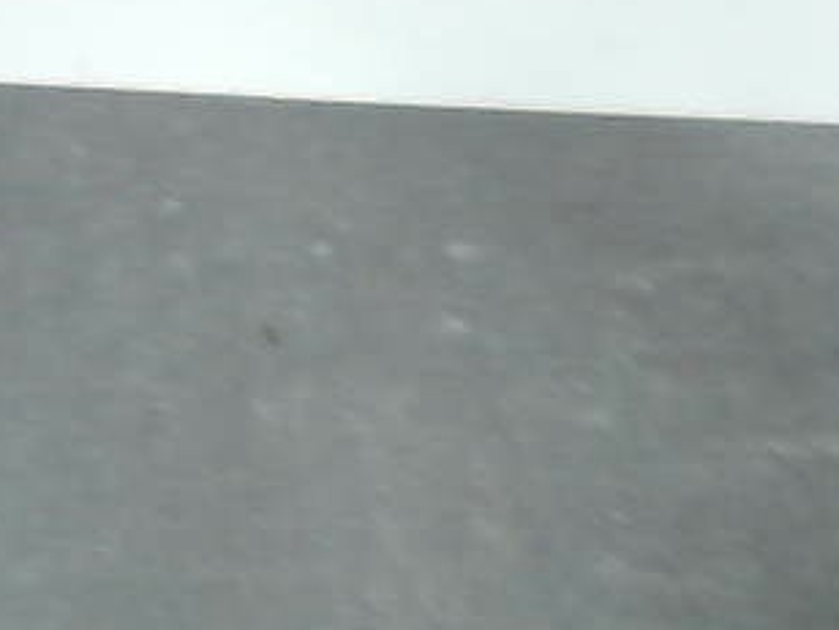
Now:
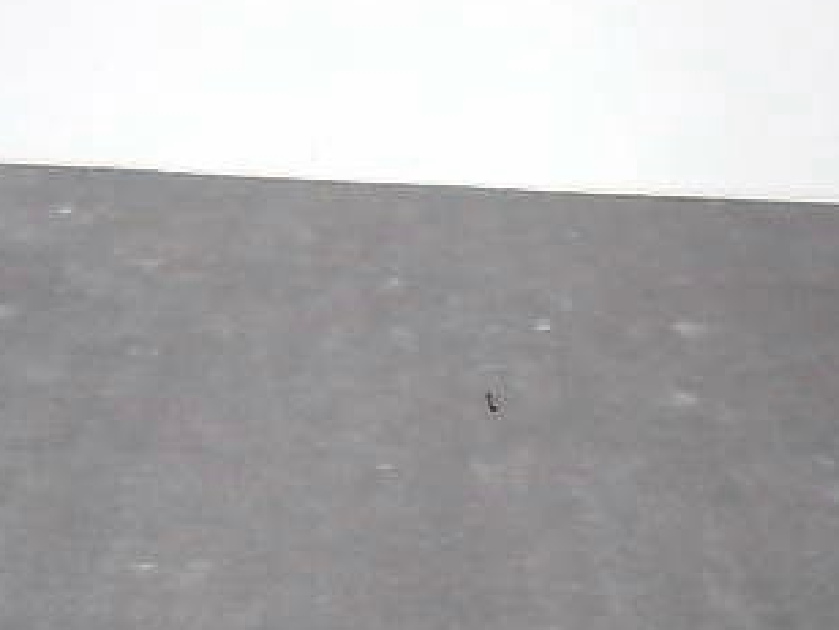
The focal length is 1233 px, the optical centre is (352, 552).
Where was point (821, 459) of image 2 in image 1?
[580, 384]
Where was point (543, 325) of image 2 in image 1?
[321, 250]
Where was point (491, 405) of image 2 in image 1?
[271, 337]
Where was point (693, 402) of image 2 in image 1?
[464, 328]
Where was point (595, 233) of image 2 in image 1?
[372, 148]
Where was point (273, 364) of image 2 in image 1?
[49, 298]
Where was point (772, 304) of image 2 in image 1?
[540, 223]
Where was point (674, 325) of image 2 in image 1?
[447, 248]
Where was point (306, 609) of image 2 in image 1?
[91, 562]
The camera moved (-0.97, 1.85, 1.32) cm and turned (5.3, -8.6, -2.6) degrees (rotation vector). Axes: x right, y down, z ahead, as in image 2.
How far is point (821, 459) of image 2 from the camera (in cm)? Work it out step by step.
In image 1: (580, 384)
Lens distortion: small
Without the rotation = (580, 384) rotated by (-5.3, 8.6, 2.6) degrees = (781, 510)
Disparity in y = 510 − 459 = 51 px
Pixels from centre = 510 − 552 = -42 px
Depth = (focal length × move down − pixels from centre × move ahead) / disparity = (1233 × 1.85 − (-42) × 1.32) / 51 = (2281.05 − (-55.44)) / 51 = 2336.49 / 51 = 45.8 cm
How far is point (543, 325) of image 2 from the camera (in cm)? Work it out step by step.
In image 1: (321, 250)
Lens distortion: small
Without the rotation = (321, 250) rotated by (-5.3, 8.6, 2.6) degrees = (517, 370)
Disparity in y = 370 − 325 = 45 px
Pixels from centre = 370 − 552 = -182 px
Depth = (focal length × move down − pixels from centre × move ahead) / disparity = (1233 × 1.85 − (-182) × 1.32) / 45 = (2281.05 − (-240.24)) / 45 = 2521.29 / 45 = 56.0 cm
